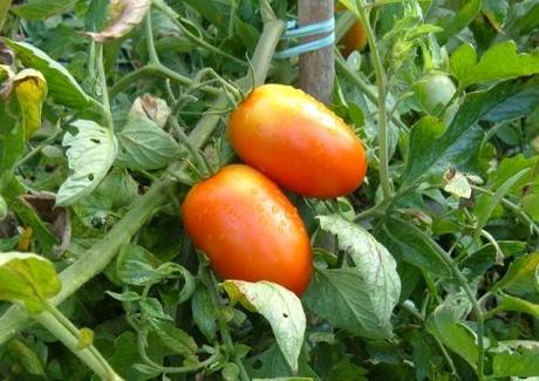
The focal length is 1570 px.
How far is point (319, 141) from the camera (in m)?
0.836
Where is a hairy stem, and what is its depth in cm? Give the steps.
Pixel: (104, 88)
Opposite edges: (99, 43), (110, 130)
Span in the image = √((110 − 99)² + (130 − 43)²) = 88 px
Actual span ≈ 4.6 cm
Distance = focal length × actual span / span in the image = 1570 × 4.6 / 88 = 82.1 cm
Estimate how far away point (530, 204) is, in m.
0.897
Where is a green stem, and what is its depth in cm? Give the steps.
Pixel: (475, 307)
Opposite edges: (436, 245), (484, 378)
Span in the image = √((484 − 436)² + (378 − 245)²) = 141 px
Actual span ≈ 7.8 cm
Distance = focal length × actual span / span in the image = 1570 × 7.8 / 141 = 86.9 cm
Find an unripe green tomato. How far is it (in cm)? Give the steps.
Pixel: (434, 93)
Opposite edges: (422, 107), (447, 76)
Span in the image = √((447 − 422)² + (107 − 76)²) = 40 px
Actual span ≈ 2.4 cm
Distance = focal length × actual span / span in the image = 1570 × 2.4 / 40 = 94.2 cm
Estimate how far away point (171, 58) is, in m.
1.047
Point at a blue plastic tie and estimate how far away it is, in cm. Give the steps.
Pixel: (306, 33)
Opposite edges: (274, 54), (334, 26)
Span in the image = √((334 − 274)² + (54 − 26)²) = 66 px
Actual span ≈ 3.9 cm
Distance = focal length × actual span / span in the image = 1570 × 3.9 / 66 = 92.8 cm
